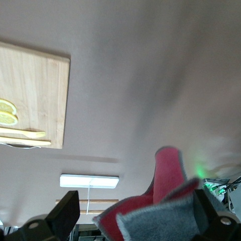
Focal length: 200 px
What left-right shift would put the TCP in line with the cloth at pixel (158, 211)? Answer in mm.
Right: 19 mm
